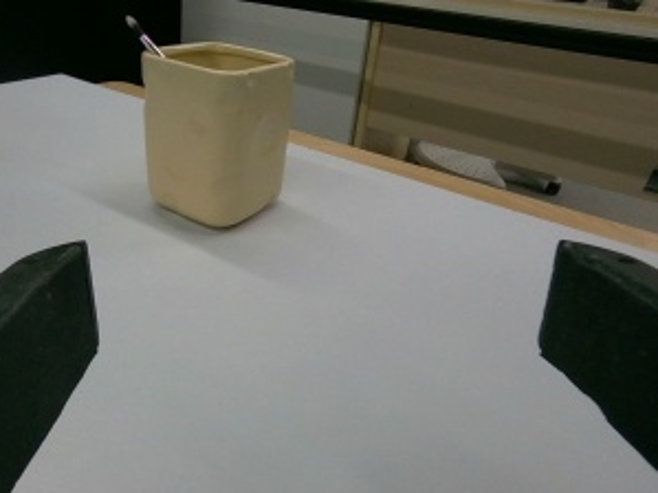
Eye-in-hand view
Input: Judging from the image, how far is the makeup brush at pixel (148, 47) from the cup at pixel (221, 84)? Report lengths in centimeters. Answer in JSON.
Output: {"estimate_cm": 6.0}
